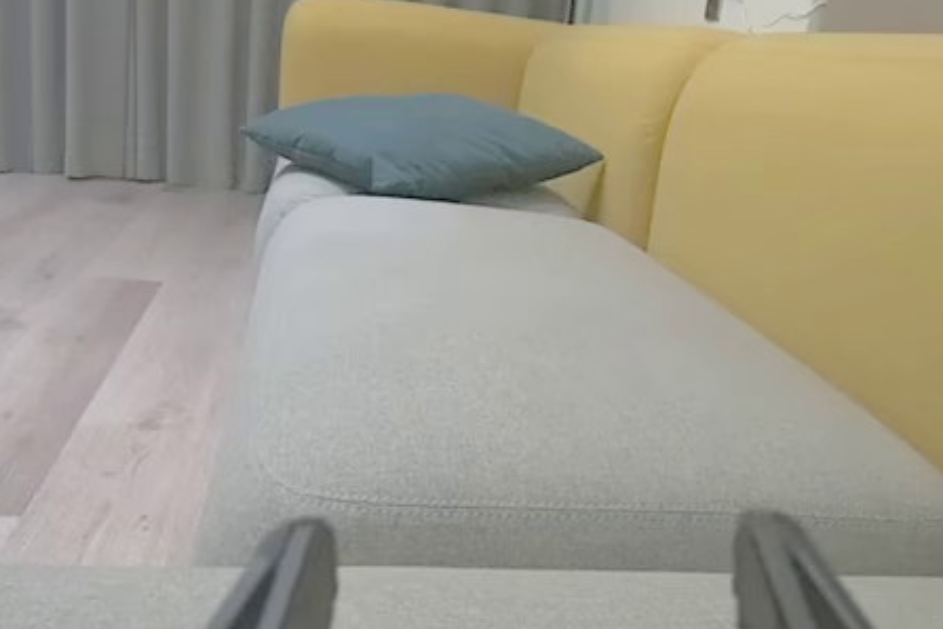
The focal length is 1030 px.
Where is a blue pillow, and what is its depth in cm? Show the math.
Pixel: (437, 146)
Edges: (262, 146), (589, 146)
Span in pixels = 589 - 262 = 327 px
Actual span: about 58.9 cm
Depth = focal length * actual span / span in pixels = 1030 * 58.9 / 327 = 185.5 cm
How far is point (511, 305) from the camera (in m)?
1.008
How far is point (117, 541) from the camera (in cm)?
122.9
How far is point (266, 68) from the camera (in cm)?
353.0
